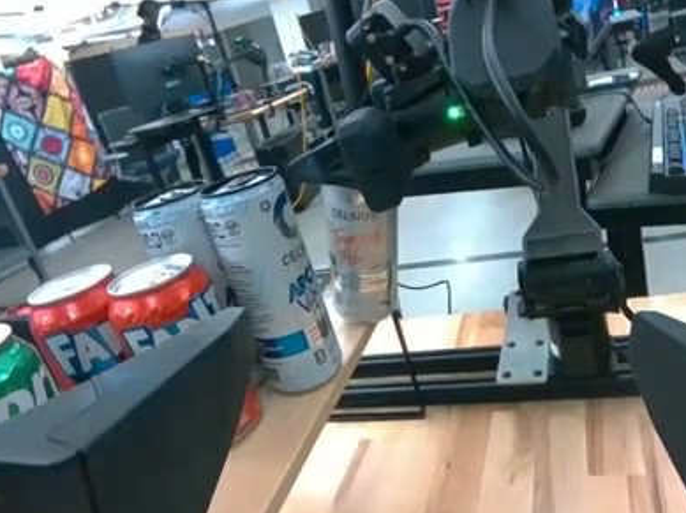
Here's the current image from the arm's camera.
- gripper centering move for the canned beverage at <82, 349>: Left by 20.9 centimeters, down by 13.8 centimeters
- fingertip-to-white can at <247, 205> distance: 27.9 centimeters
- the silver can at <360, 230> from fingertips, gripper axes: Left by 3.4 centimeters, down by 8.8 centimeters, forward by 30.8 centimeters
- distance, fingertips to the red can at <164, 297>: 27.3 centimeters
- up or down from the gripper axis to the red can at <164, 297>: Down
